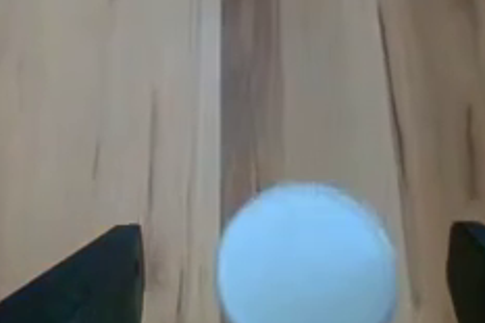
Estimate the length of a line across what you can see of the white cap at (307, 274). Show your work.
Actual size ~ 2.7 cm
Endpoints: (221, 301), (396, 248)
Apparent size = sqrt((396 - 221)**2 + (301 - 248)**2) = 183 px
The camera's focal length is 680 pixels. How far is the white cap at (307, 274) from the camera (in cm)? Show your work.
Distance = focal length * actual size / apparent size = 680 * 2.7 / 183 = 10.0 cm
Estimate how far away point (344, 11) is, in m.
0.191
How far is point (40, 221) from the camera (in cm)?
16.4
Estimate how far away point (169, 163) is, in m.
0.171
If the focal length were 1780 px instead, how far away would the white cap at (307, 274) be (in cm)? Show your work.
Distance = focal length * actual size / apparent size = 1780 * 2.7 / 183 = 26.3 cm
